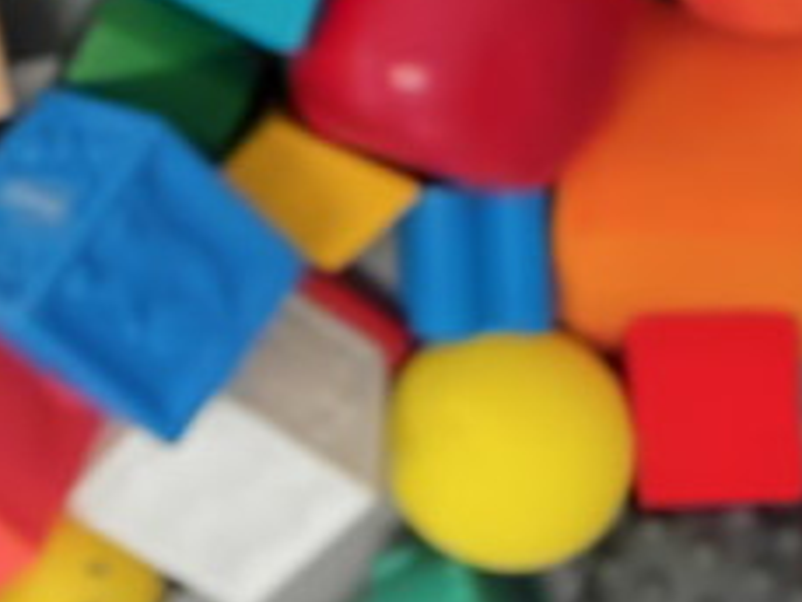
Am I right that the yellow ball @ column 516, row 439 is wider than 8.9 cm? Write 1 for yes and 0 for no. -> 0
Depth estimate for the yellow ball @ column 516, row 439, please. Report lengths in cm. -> Approximately 42.4 cm.
